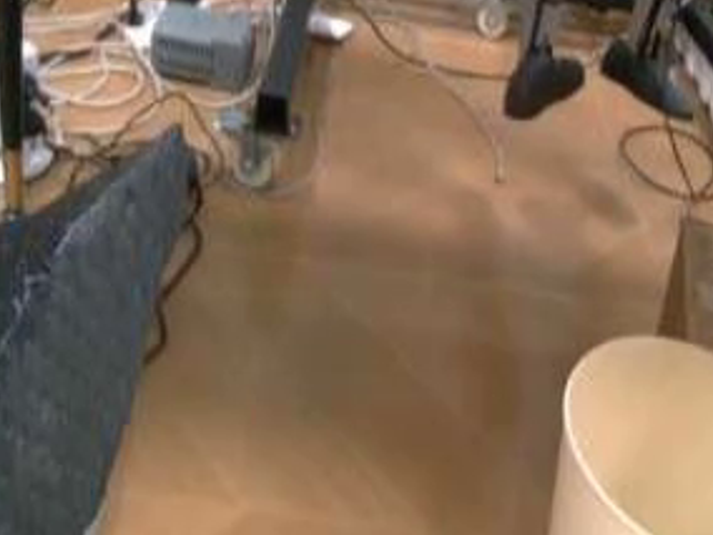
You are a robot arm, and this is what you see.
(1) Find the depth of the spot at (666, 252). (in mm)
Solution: 1372 millimetres
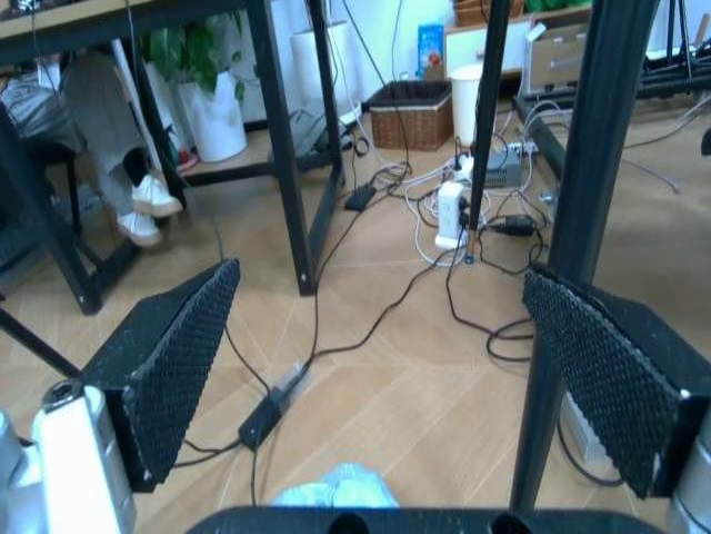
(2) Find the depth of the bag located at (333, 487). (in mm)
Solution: 470 millimetres
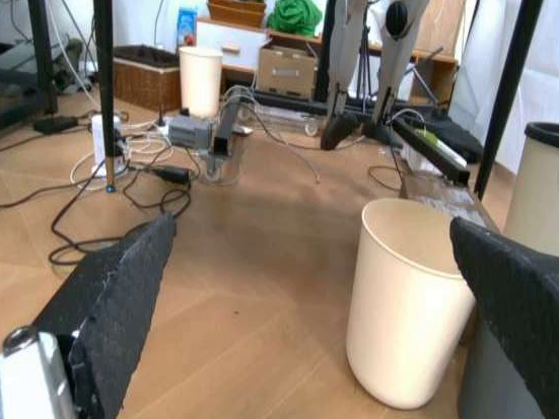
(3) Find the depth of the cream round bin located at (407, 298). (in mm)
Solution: 517 millimetres
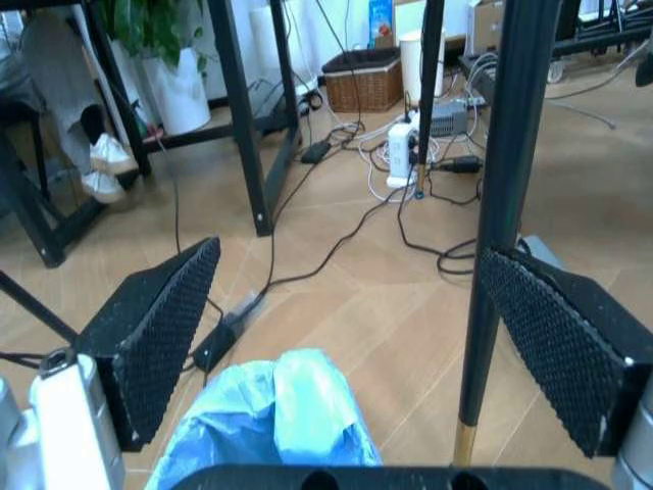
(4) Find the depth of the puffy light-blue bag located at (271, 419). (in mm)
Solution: 386 millimetres
